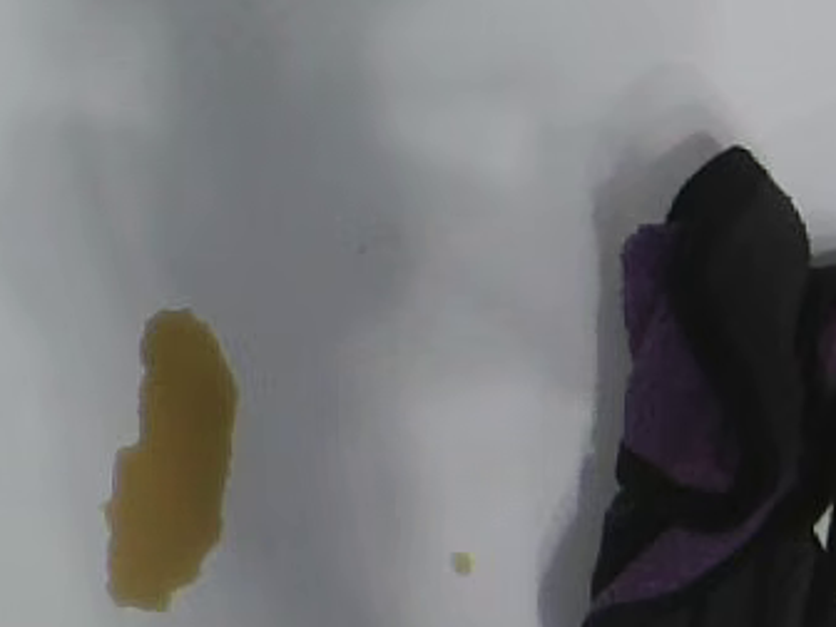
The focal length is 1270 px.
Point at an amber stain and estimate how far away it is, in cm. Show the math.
Location: (175, 459)
Edges: (150, 611), (194, 313)
Span in pixels = √((194 - 150)² + (611 - 313)²) = 301 px
Actual span ≈ 7.7 cm
Distance from the camera = focal length · actual span / span in pixels = 1270 · 7.7 / 301 = 32.5 cm
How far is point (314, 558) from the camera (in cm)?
31.3
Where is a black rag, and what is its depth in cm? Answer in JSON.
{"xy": [730, 473], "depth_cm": 24.1}
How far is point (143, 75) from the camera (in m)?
0.34
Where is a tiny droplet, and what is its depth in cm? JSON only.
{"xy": [461, 563], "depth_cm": 29.8}
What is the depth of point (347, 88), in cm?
31.7
